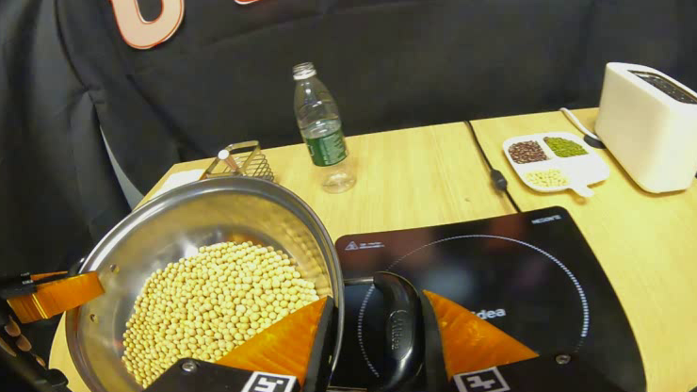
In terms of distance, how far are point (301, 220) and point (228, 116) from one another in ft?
2.095

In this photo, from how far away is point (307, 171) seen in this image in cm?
57.9

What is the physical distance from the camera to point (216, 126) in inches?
29.70

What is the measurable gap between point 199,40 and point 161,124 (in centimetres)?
32.8

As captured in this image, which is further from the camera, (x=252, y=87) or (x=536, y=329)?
(x=252, y=87)

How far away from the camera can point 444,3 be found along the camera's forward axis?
0.472 metres

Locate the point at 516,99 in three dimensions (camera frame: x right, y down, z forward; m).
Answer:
(0.393, -0.248, 0.595)

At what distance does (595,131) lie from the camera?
406 millimetres

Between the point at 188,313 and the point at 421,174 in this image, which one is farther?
the point at 421,174

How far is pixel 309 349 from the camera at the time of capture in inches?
3.91

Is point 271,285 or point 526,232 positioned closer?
point 271,285

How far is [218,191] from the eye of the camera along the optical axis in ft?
0.842

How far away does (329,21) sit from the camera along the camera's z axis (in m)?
0.533

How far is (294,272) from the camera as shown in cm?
24.2

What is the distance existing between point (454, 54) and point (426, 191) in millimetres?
363

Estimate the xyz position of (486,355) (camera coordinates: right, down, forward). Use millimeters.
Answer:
(45, 63, 82)

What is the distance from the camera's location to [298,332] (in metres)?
0.113

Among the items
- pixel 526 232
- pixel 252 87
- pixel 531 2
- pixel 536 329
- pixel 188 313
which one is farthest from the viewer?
pixel 252 87

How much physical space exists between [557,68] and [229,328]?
799 millimetres

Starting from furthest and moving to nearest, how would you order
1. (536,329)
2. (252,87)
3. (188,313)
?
(252,87) > (188,313) > (536,329)

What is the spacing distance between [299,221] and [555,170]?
378 mm

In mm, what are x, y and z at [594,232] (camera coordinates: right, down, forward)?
(303, 63, 282)

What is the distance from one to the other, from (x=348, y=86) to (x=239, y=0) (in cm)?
35.0
